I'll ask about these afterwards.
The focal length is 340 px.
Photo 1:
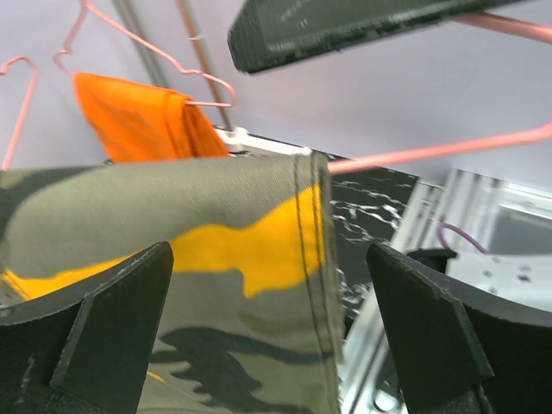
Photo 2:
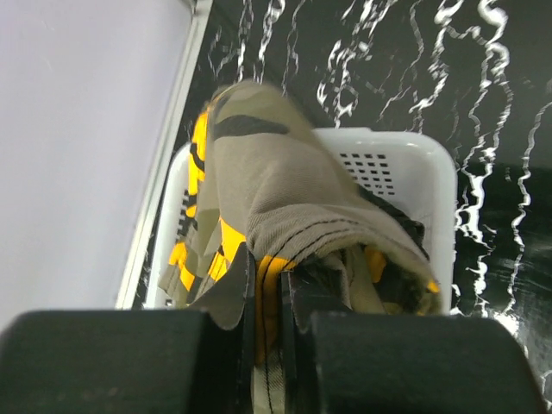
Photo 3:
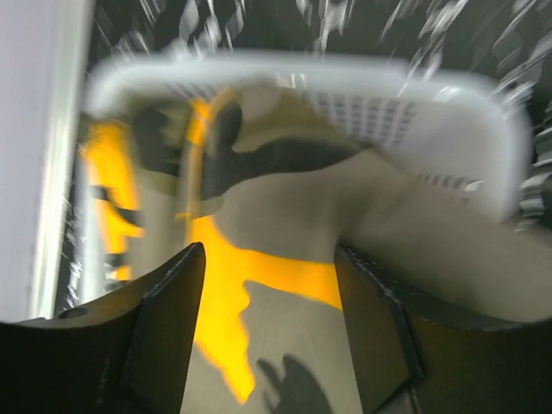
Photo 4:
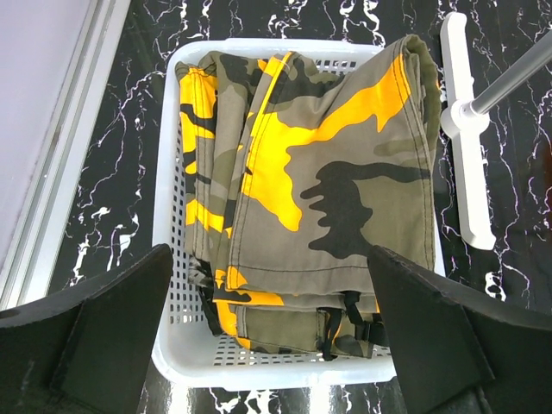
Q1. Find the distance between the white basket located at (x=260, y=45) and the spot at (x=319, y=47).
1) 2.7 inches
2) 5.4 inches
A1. 1) 2.7 inches

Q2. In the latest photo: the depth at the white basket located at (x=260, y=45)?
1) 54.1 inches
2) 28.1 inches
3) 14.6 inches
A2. 3) 14.6 inches

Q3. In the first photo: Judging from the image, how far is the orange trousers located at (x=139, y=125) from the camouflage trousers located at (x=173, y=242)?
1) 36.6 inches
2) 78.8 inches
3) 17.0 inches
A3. 3) 17.0 inches

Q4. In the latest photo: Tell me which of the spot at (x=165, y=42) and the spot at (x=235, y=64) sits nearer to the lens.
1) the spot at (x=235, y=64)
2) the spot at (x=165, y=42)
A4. 1) the spot at (x=235, y=64)

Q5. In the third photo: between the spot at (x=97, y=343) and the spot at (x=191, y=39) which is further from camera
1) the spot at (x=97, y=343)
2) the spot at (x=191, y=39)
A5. 2) the spot at (x=191, y=39)

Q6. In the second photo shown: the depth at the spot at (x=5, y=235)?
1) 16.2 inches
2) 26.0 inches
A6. 1) 16.2 inches

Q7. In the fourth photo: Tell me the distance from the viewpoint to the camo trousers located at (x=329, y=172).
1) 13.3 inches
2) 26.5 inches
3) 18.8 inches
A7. 1) 13.3 inches

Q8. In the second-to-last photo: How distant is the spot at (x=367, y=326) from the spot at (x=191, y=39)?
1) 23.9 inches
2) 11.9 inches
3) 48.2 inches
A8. 2) 11.9 inches

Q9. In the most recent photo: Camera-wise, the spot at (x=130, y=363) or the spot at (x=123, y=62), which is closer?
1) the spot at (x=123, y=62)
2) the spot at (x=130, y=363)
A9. 2) the spot at (x=130, y=363)

